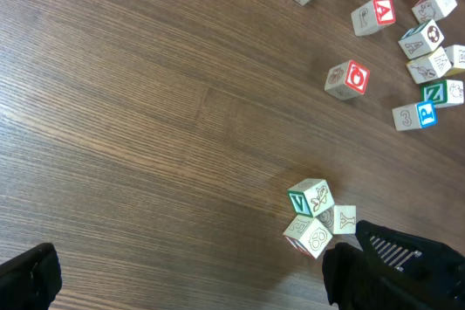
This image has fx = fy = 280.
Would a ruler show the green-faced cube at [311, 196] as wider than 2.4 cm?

Yes.

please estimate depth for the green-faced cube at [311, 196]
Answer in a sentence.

The green-faced cube at [311, 196] sits 28.3 cm from the camera.

